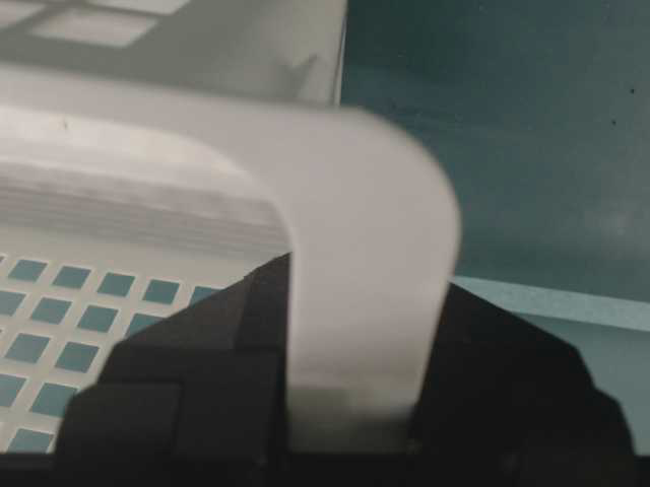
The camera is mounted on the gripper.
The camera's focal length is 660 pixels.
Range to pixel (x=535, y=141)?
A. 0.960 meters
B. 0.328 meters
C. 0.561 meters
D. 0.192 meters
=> D.
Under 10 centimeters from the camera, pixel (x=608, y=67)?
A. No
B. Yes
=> A.
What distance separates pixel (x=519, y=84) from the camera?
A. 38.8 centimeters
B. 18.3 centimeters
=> B.
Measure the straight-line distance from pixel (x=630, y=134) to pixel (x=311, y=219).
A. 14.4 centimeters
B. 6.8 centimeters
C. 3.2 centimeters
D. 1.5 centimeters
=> A.
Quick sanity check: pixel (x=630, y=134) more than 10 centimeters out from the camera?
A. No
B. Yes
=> B.
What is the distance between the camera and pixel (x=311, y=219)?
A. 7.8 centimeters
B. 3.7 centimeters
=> A.
